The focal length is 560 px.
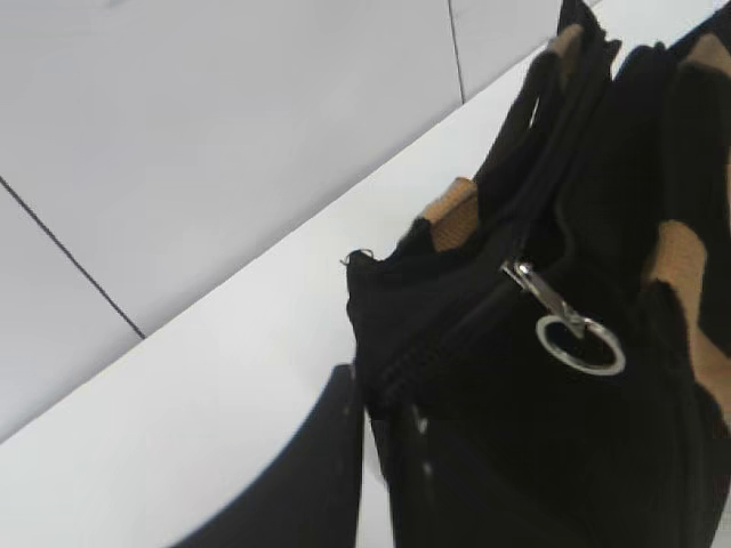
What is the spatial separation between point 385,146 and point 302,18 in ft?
0.511

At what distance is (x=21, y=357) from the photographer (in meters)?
0.429

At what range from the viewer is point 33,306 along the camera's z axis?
41.9cm

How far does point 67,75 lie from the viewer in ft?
1.208

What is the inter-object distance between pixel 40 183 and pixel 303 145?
0.215 meters

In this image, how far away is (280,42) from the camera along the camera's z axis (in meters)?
0.459

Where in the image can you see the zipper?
[559, 314]

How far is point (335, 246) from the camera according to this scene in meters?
0.480

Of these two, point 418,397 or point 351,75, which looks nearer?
point 418,397

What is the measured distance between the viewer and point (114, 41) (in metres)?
0.378

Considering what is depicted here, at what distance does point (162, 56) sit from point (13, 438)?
313 millimetres

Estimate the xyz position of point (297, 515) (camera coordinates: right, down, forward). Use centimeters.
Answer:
(-0.9, 3.1, 6.7)

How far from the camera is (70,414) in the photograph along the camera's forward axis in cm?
43.6

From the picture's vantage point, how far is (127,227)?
43.8 centimetres

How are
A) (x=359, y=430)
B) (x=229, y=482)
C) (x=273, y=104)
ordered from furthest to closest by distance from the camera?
(x=273, y=104)
(x=229, y=482)
(x=359, y=430)

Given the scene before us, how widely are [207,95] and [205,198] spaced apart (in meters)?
0.085

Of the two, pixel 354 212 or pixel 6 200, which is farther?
pixel 354 212

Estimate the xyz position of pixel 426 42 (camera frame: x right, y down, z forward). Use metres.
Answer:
(0.057, -0.212, 0.554)
